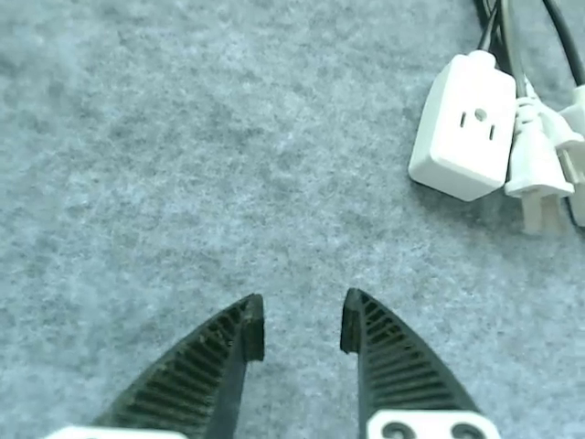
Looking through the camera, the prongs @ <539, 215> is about 158 mm away.
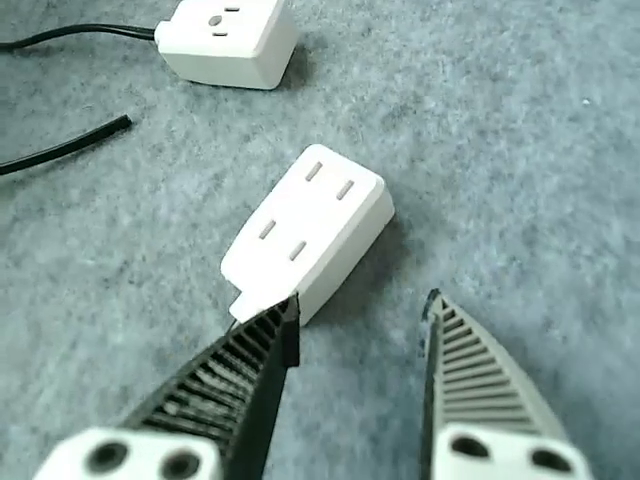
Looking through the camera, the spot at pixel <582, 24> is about 151 mm away.
